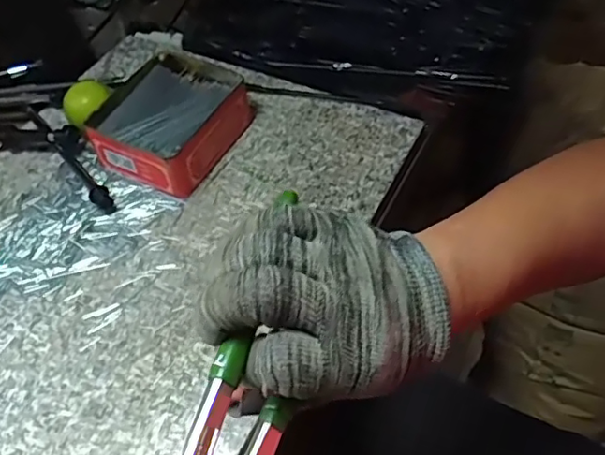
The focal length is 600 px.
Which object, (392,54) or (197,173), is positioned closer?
(197,173)

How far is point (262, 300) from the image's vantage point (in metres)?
0.216

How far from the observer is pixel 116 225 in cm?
50.0

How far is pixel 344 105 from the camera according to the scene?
0.583 metres

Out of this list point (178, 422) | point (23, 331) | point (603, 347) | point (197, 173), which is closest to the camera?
point (178, 422)

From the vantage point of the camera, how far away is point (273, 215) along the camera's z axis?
0.813 feet

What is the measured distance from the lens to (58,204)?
0.515 m

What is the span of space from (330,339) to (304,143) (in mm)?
345

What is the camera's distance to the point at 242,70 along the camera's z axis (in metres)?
0.631

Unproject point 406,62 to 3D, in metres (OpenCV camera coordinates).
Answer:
(0.103, -0.163, 0.588)

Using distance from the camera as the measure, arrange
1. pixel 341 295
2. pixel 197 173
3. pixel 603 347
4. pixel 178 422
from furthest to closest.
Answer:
pixel 603 347 → pixel 197 173 → pixel 178 422 → pixel 341 295

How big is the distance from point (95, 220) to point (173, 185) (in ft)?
0.233

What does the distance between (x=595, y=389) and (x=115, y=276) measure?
34.61 inches

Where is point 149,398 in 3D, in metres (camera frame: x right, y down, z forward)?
(-0.104, 0.116, 0.403)

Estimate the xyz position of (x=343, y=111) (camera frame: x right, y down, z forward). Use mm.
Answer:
(40, -112, 578)

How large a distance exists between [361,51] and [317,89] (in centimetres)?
5.8

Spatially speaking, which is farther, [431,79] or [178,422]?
[431,79]

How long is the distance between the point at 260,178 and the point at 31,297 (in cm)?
21.0

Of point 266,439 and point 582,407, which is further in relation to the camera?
point 582,407

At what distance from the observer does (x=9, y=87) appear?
1.983 ft

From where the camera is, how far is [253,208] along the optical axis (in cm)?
50.9

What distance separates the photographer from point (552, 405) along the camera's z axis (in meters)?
1.061

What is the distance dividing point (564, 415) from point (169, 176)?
0.887 m
